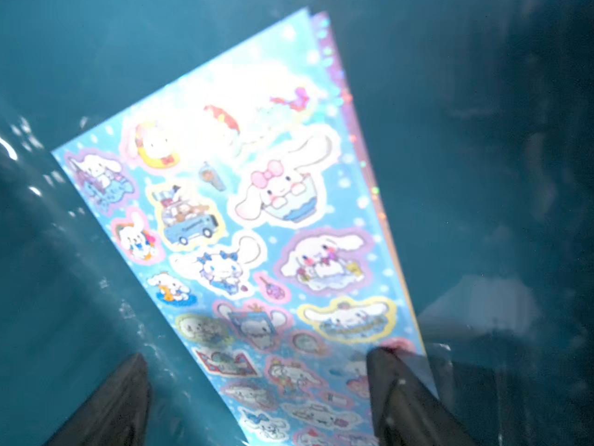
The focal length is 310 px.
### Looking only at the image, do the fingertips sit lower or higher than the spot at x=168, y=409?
higher

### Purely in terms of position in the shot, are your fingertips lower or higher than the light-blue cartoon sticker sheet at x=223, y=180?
lower

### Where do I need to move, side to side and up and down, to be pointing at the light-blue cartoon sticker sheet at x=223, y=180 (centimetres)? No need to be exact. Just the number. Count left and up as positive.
(1, 5)

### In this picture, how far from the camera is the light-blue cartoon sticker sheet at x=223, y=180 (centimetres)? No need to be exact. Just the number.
8

